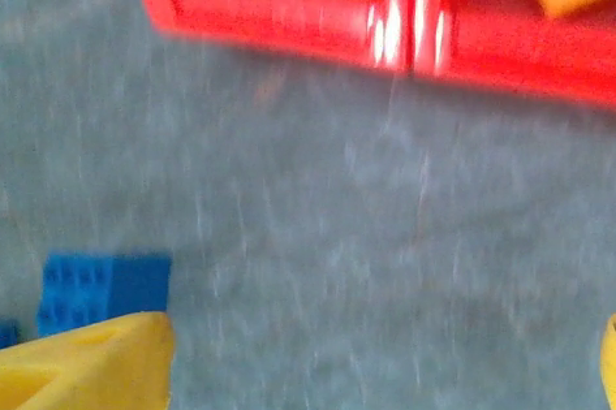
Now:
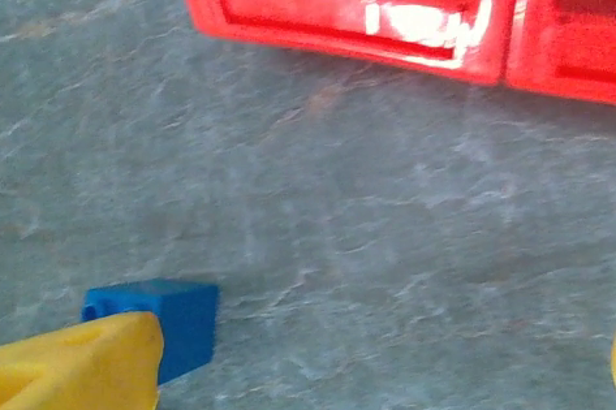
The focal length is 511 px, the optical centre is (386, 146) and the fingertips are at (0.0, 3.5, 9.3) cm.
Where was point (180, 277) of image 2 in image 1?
[138, 251]
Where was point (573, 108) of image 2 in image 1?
[479, 93]
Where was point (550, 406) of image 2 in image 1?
[457, 354]
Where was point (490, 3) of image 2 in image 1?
[394, 4]
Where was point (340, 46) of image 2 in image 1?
[278, 41]
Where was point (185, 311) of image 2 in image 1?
[141, 280]
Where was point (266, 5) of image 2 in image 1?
[213, 7]
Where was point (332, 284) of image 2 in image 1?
[271, 252]
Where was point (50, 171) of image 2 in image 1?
[20, 153]
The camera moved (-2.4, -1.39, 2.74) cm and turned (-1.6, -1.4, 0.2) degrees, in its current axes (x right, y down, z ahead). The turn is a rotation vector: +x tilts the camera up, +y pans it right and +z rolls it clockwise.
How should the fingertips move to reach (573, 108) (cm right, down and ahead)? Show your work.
In image 1: (479, 93)
Lens distortion: small
Without the rotation = (479, 93) rotated by (1.6, 1.4, -0.2) degrees = (492, 78)
Disparity in x = 492 - 573 = -81 px
Pixels from centre = 492 - 386 = 106 px
Depth = (focal length * move right - pixels from centre * move ahead) / disparity = (511 * (-2.4) - 106 * 2.74) / (-81) = (-1226.4 - 290.44) / (-81) = -1516.84 / (-81) = 18.7 cm
Right of the camera = (x - centre x) * depth / focal length = (573 - 386) * 18.7 / 511 = 6.8 cm
Down from the camera = (y - centre y) * depth / focal length = (108 - 146) * 18.7 / 511 = -1.4 cm
Offset = (right, down, depth) - fingertips = (6.8, -1.4, 18.7) - (0.0, 3.5, 9.3) = (6.8, -4.9, 9.4) cm
Would closing now pinch that exact spot? no
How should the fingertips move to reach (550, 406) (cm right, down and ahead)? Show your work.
In image 1: (457, 354)
Lens distortion: small
Without the rotation = (457, 354) rotated by (1.6, 1.4, -0.2) degrees = (470, 338)
Disparity in x = 470 - 550 = -80 px
Pixels from centre = 470 - 386 = 84 px
Depth = (focal length * move right - pixels from centre * move ahead) / disparity = (511 * (-2.4) - 84 * 2.74) / (-80) = (-1226.4 - 230.16) / (-80) = -1456.56 / (-80) = 18.2 cm
Right of the camera ≈ 5.9 cm
Down from the camera ≈ 9.4 cm
Offset = (right, down, depth) - fingertips = (5.9, 9.4, 18.2) - (0.0, 3.5, 9.3) = (5.9, 5.9, 8.9) cm
Would closing now pinch that exact spot? no
